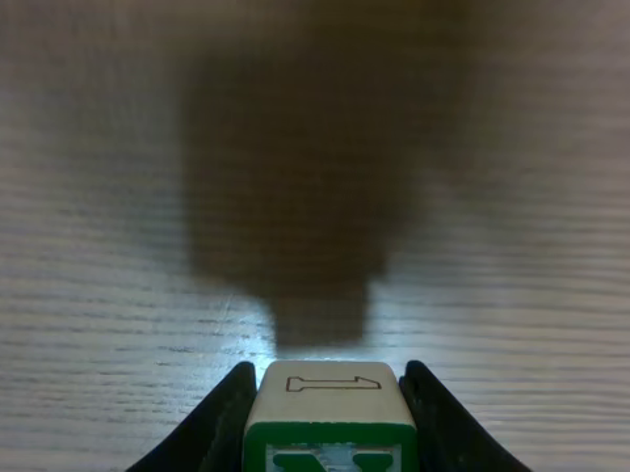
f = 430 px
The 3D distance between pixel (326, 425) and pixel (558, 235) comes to 8.6 cm.
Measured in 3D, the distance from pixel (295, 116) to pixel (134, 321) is 7.0 cm.
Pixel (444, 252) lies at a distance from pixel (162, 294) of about 7.8 cm.
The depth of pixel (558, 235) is 11.7 cm.
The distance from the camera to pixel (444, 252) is 11.7 cm.
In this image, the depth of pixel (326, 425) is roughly 7.2 cm.
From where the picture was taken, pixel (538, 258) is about 11.9 cm away.
